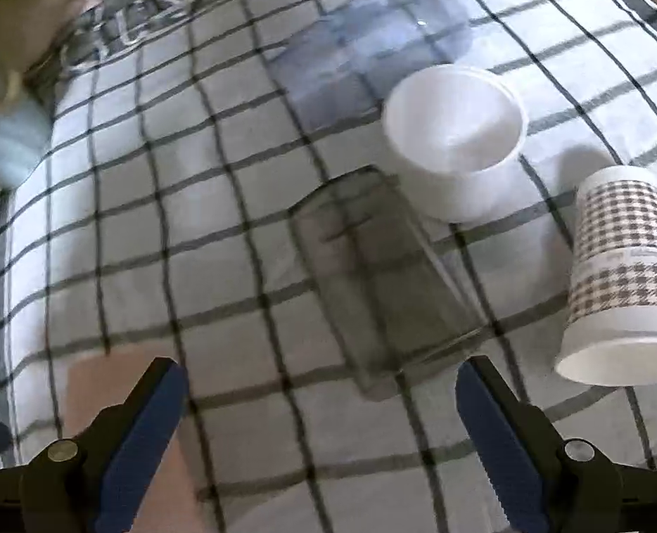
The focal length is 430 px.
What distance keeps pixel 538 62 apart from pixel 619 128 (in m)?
0.075

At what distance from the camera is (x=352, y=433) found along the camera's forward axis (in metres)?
0.211

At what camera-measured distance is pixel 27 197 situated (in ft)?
1.152

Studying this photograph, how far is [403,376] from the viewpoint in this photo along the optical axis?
0.705 ft

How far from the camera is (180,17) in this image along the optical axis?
380 millimetres

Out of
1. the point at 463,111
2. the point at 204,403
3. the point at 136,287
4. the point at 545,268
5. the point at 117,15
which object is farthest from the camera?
the point at 117,15

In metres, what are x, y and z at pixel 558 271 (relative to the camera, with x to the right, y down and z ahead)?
(0.124, 0.004, 0.211)

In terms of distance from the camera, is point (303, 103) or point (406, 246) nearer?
point (406, 246)

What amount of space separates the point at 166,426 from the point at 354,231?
0.400ft

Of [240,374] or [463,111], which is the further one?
[240,374]

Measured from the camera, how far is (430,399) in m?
0.208

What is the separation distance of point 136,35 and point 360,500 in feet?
1.532

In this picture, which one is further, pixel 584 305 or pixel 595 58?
pixel 595 58

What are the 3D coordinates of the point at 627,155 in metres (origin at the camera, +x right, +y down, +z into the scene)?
(0.188, -0.067, 0.218)

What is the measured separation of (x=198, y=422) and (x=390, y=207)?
162mm

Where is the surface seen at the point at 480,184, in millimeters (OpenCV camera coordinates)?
(69, -36, 185)

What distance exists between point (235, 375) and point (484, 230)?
162 millimetres

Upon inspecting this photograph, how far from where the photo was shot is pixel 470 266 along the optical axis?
0.225m

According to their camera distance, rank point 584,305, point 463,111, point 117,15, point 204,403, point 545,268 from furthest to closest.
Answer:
point 117,15, point 204,403, point 545,268, point 463,111, point 584,305

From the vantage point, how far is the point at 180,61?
0.352m

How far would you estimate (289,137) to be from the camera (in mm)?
285

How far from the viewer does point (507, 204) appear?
0.757 feet
